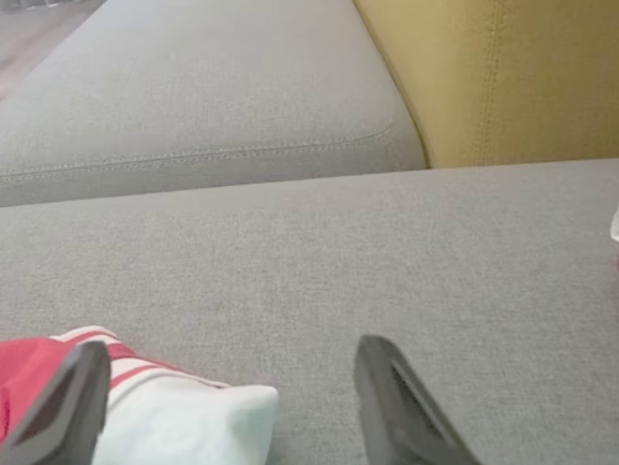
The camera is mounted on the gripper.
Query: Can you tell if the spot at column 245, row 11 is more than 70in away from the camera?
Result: No
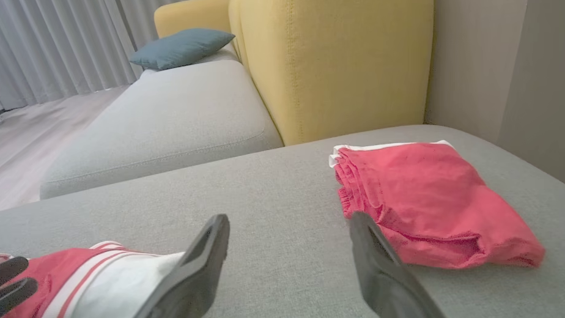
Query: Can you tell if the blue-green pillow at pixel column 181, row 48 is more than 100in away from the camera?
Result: No
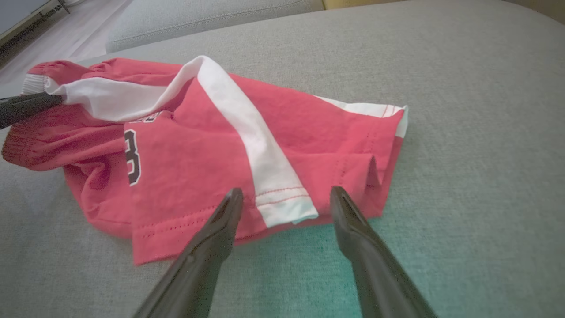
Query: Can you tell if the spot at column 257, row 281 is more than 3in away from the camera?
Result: Yes
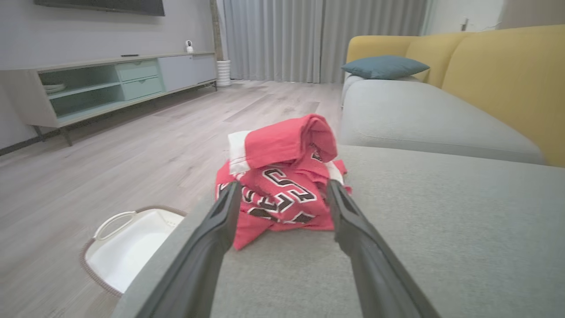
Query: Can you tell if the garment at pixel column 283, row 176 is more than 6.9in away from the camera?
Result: Yes
